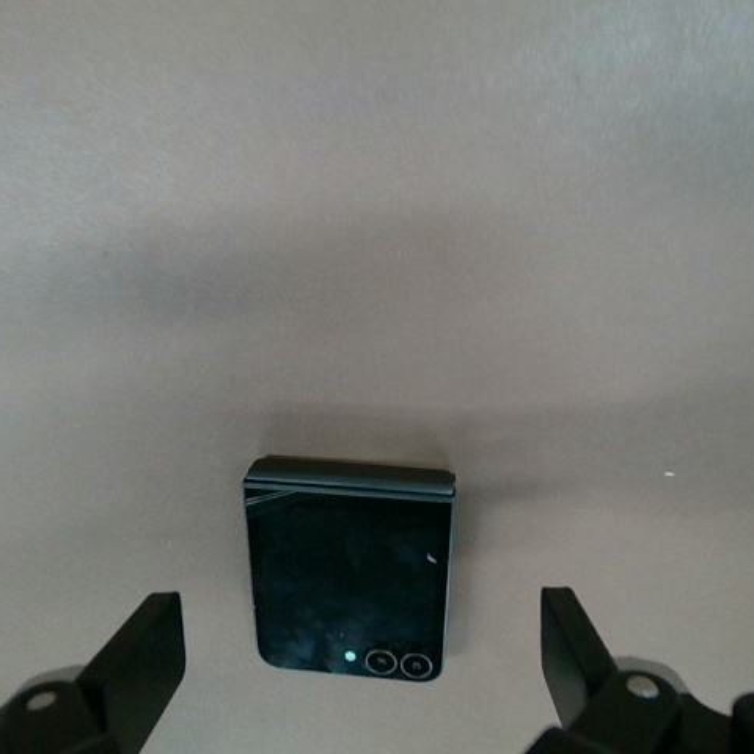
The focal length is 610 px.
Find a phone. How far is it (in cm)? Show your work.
Location: (347, 538)
Edges: (250, 561), (447, 576)
Size in the image = √((447 − 250)² + (576 − 561)²) = 198 px
Real size ≈ 6.8 cm
Depth = focal length × real size / size in the image = 610 × 6.8 / 198 = 20.9 cm
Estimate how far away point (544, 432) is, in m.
0.204
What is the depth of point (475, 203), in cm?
18.2
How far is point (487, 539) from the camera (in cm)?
21.9
